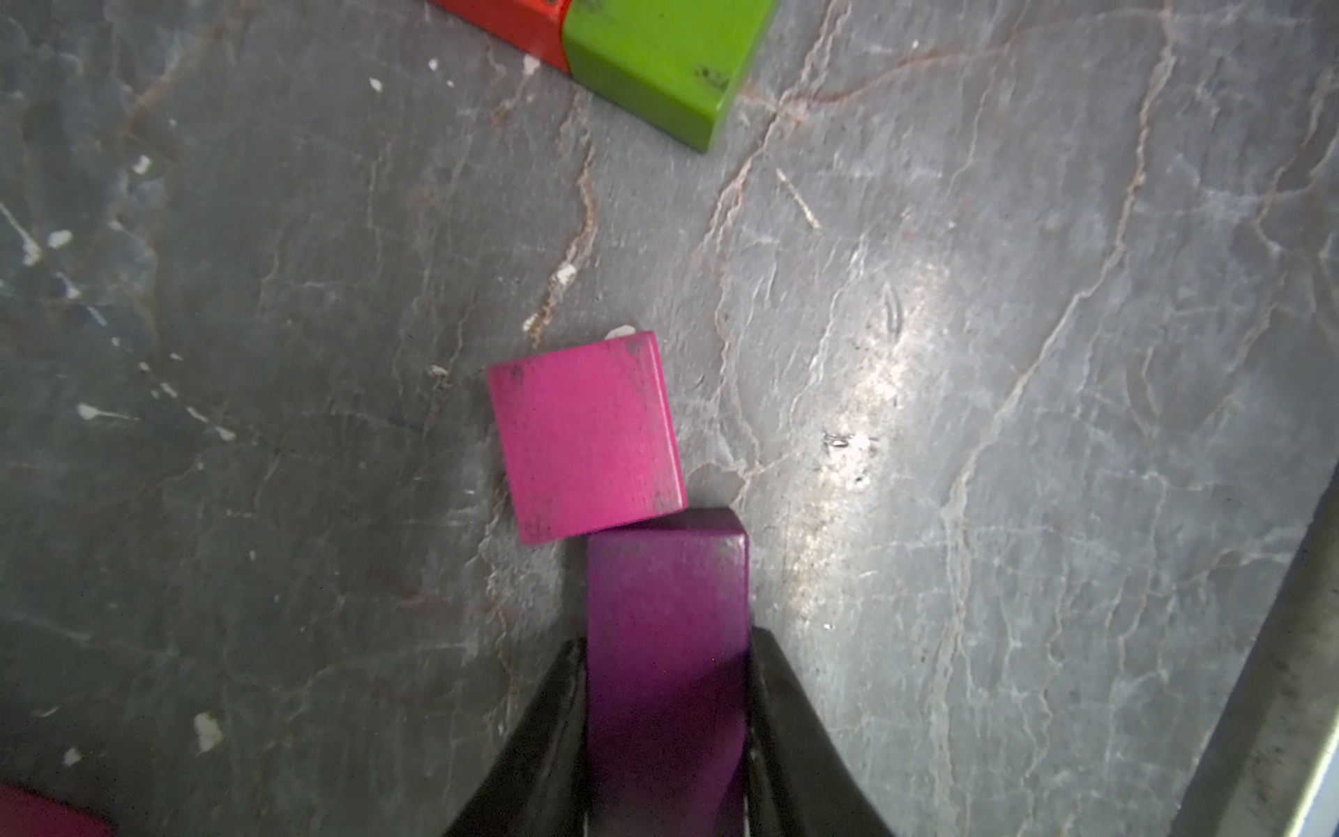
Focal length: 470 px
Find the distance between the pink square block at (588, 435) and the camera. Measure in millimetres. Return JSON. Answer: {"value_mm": 81}
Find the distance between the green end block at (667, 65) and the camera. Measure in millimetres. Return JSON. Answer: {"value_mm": 81}
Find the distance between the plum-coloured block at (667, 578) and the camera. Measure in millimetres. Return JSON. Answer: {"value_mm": 81}
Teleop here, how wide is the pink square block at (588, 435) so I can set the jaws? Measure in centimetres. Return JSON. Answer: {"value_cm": 3}
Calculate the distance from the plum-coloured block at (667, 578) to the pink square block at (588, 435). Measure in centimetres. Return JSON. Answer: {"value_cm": 3}
